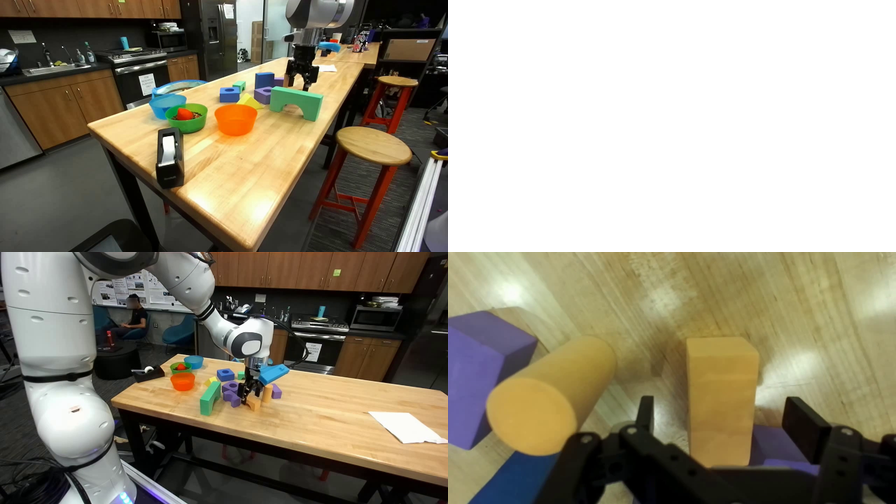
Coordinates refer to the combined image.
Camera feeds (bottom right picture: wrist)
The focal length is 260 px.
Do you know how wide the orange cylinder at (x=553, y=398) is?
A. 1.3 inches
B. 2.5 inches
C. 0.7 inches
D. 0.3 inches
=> A.
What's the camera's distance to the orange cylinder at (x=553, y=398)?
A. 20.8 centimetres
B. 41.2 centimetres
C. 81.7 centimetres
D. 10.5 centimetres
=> D.
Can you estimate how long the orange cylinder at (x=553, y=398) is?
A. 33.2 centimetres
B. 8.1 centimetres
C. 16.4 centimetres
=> B.
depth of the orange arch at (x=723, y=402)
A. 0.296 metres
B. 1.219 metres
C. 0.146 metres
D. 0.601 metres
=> C.
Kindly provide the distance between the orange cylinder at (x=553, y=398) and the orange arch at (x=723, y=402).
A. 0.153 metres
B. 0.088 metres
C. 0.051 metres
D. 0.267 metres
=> B.
